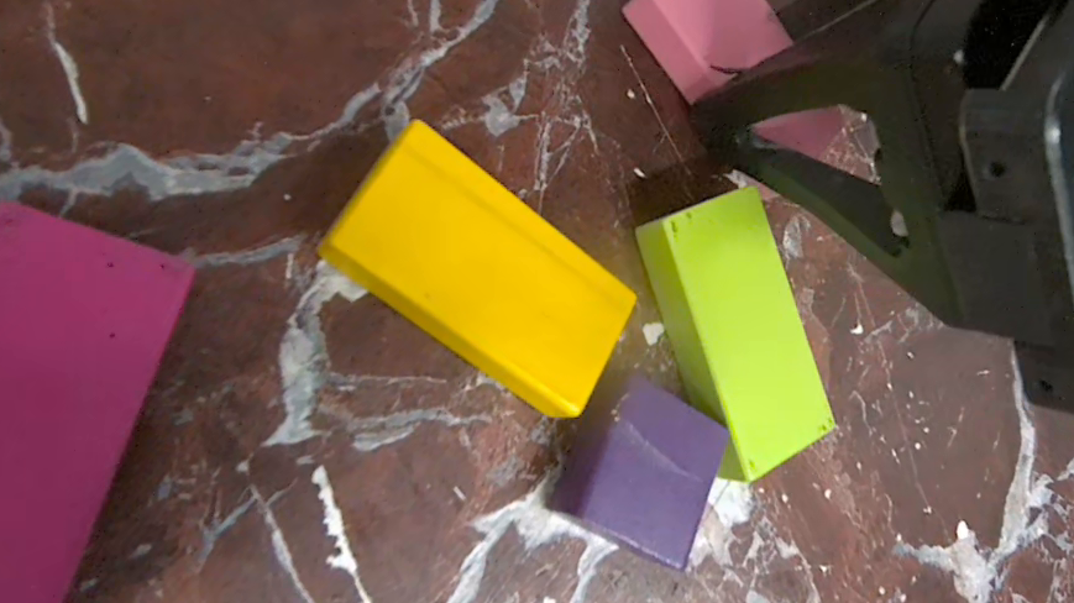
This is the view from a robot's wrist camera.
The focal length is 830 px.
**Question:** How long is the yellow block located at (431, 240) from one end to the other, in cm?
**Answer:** 5.9 cm

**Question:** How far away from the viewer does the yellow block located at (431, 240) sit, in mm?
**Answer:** 160 mm

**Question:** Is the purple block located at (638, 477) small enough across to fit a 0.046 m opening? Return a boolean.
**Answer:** true

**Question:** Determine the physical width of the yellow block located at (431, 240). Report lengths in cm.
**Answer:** 3.0 cm

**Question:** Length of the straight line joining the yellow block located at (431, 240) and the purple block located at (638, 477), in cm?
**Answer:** 6.3 cm

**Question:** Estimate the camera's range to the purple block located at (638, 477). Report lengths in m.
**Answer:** 0.174 m

